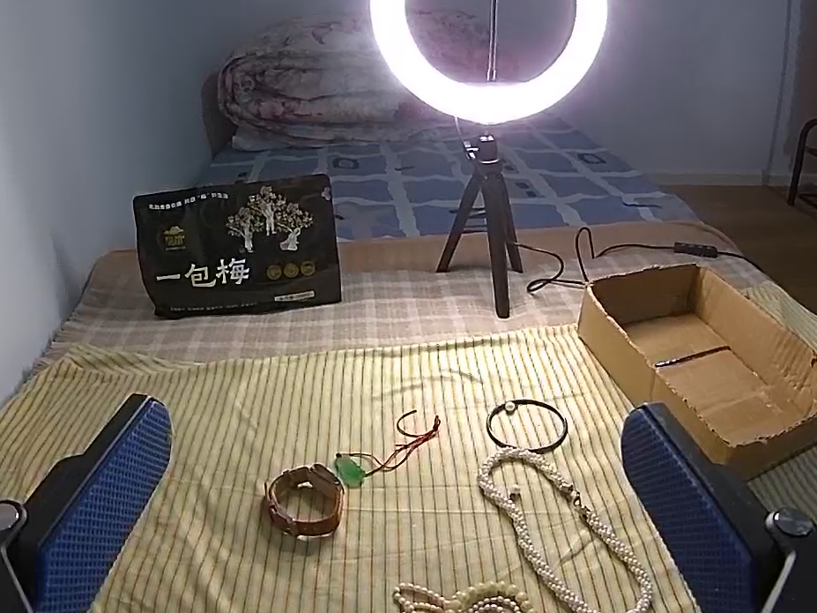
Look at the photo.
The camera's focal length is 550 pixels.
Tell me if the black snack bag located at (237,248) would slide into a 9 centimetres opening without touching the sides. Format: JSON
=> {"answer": false}
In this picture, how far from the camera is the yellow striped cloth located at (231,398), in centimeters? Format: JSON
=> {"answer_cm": 48.3}
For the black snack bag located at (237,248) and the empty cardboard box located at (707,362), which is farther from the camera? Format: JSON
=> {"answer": "black snack bag"}
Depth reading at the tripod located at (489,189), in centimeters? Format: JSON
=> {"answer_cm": 61.2}
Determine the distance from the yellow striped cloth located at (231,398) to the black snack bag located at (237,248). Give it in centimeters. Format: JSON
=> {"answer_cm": 19.2}
